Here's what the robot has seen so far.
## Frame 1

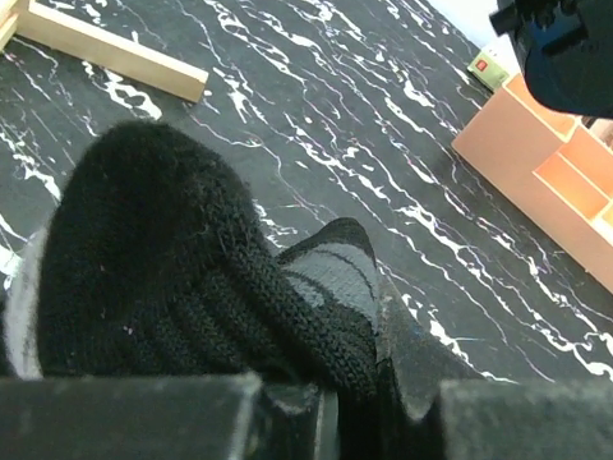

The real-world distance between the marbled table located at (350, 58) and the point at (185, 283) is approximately 55 centimeters.
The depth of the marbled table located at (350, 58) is 59 centimeters.
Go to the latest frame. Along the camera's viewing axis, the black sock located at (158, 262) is 9 centimeters out.
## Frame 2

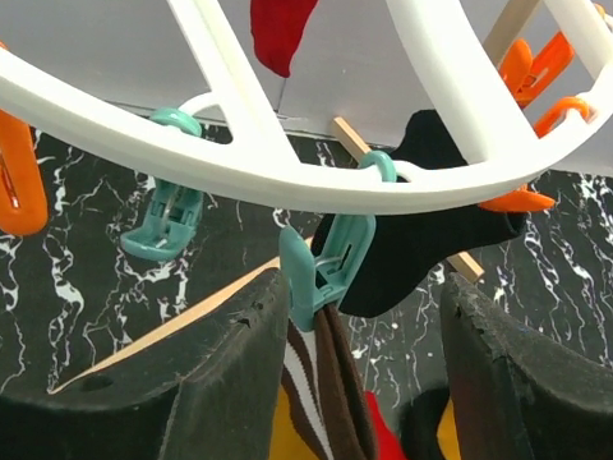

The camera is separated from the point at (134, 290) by 56 centimeters.
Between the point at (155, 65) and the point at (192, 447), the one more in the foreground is the point at (192, 447).
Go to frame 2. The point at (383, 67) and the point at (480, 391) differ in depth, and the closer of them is the point at (480, 391).
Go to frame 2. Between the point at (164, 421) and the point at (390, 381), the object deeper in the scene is the point at (390, 381).
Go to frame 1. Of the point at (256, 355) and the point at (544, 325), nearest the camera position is the point at (256, 355).
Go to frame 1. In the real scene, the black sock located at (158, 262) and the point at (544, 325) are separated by 46 centimeters, point to point.
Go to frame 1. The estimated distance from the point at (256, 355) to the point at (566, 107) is 20 centimeters.
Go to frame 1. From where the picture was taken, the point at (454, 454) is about 3 centimeters away.
